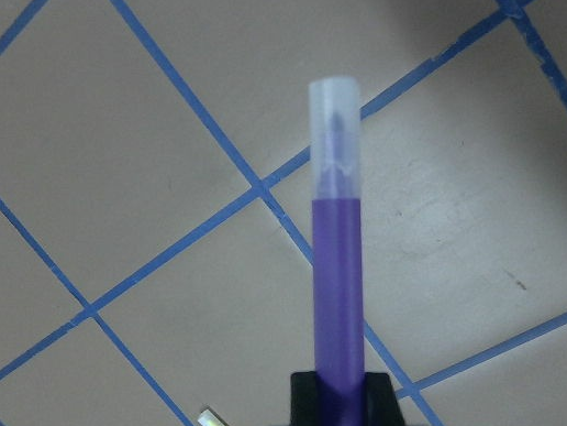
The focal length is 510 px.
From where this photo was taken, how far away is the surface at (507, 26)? About 363 millimeters.
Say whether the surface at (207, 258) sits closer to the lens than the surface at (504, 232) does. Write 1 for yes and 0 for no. 0
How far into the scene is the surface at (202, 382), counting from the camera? About 553 millimeters.
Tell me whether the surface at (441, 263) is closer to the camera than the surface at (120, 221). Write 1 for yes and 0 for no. 1
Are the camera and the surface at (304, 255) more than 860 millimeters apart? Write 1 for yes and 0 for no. 0
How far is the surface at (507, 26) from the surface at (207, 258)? About 324 millimeters.
